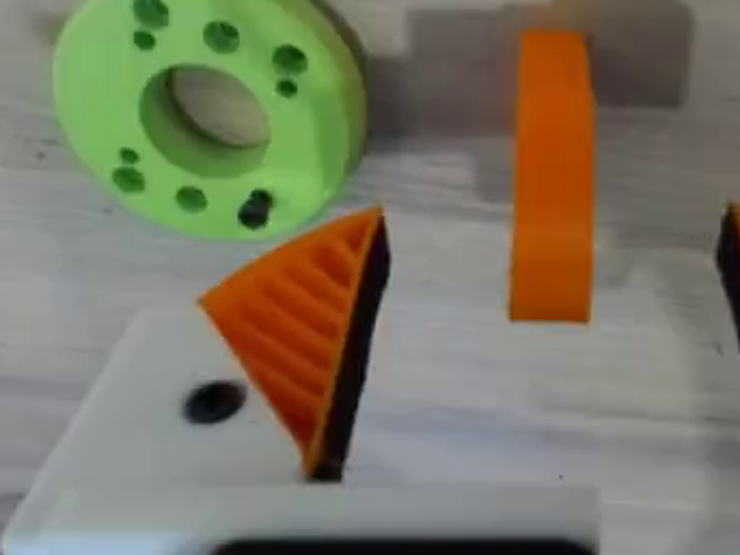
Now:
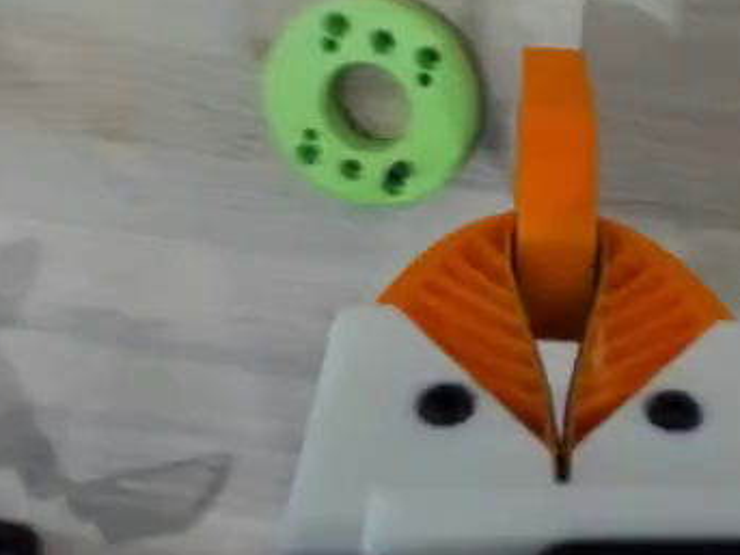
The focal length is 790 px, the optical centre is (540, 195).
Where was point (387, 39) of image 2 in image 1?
[228, 33]
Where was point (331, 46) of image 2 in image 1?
[147, 41]
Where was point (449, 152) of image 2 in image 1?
[323, 180]
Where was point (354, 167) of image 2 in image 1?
[195, 196]
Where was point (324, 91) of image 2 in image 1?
[142, 100]
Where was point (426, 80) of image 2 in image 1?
[287, 89]
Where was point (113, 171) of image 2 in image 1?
out of view
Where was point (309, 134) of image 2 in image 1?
[127, 156]
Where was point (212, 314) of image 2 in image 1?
[34, 345]
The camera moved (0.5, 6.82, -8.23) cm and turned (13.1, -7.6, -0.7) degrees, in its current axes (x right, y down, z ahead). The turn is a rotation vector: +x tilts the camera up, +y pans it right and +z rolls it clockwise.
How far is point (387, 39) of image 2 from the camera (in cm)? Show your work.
In image 1: (228, 33)
Lens distortion: small
With the camera's turn undone = (228, 33) rotated by (-13.1, 7.6, 0.7) degrees = (350, 216)
Parallax in y = 216 - 39 = 177 px
Pixels from centre = 216 - 195 = 21 px
Depth = (focal length * move down - pixels from centre * move ahead) / parallax = (790 * 6.82 - 21 * (-8.23)) / 177 = (5387.8 - (-172.83)) / 177 = 5560.63 / 177 = 31.4 cm
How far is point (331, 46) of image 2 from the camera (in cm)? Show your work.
In image 1: (147, 41)
Lens distortion: small
With the camera's turn undone = (147, 41) rotated by (-13.1, 7.6, 0.7) degrees = (277, 223)
Parallax in y = 223 - 46 = 177 px
Pixels from centre = 223 - 195 = 28 px
Depth = (focal length * move down - pixels from centre * move ahead) / parallax = (790 * 6.82 - 28 * (-8.23)) / 177 = (5387.8 - (-230.44)) / 177 = 5618.24 / 177 = 31.7 cm
